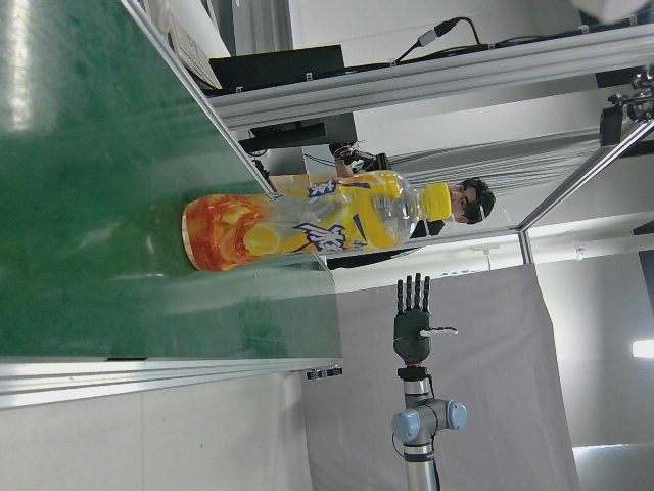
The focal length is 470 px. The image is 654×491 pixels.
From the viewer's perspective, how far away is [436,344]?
1.766 metres

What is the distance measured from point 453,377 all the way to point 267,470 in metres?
0.806

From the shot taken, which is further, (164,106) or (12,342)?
(164,106)

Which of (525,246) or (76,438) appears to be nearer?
(76,438)

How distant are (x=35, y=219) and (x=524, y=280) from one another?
1768mm

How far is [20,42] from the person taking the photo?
0.222m

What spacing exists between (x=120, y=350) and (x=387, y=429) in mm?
1595

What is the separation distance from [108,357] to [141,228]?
3.60 inches

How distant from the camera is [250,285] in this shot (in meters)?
0.564

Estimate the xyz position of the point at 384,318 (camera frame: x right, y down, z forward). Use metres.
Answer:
(0.213, 0.278, 1.791)

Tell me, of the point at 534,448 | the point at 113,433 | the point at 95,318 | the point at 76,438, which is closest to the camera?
the point at 95,318

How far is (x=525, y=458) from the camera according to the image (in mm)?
1634

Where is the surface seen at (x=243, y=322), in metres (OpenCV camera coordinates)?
(-0.093, 0.085, 0.518)

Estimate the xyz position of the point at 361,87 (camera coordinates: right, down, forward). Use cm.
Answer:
(5.0, -24.1, 71.9)

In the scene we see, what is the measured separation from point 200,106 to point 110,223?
237mm

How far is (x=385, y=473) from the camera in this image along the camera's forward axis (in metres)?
1.686

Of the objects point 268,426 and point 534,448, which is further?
point 534,448

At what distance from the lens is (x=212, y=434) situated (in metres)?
0.901

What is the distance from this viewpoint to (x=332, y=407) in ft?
5.768

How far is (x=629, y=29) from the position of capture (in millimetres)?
642

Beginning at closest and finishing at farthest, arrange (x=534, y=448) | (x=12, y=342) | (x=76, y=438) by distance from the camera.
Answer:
1. (x=12, y=342)
2. (x=76, y=438)
3. (x=534, y=448)

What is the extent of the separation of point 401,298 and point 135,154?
46.93 inches

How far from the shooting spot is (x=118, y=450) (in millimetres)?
602
